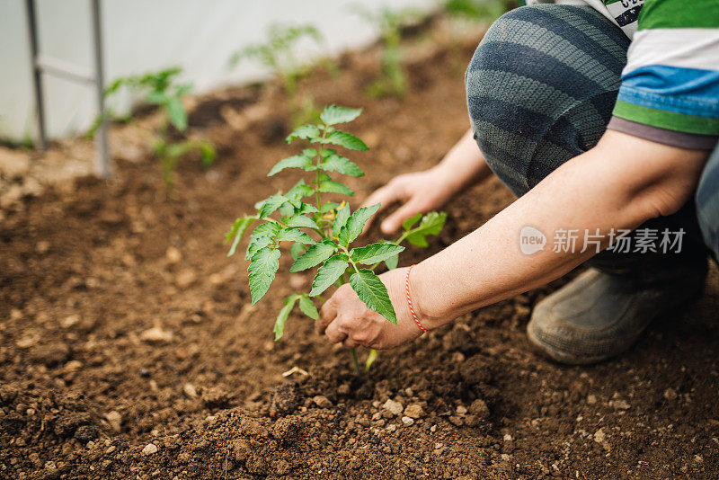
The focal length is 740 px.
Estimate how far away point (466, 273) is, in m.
0.646
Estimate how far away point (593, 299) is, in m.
0.879
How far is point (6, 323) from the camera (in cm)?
93.1
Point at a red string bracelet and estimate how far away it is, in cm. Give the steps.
Location: (410, 299)
Endpoints: (407, 269), (422, 332)
Size in the image = √((422 − 407)² + (332 − 269)²) = 65 px
Actual size ≈ 6.0 cm
Depth = focal length × actual size / size in the image = 740 × 6.0 / 65 = 68.3 cm
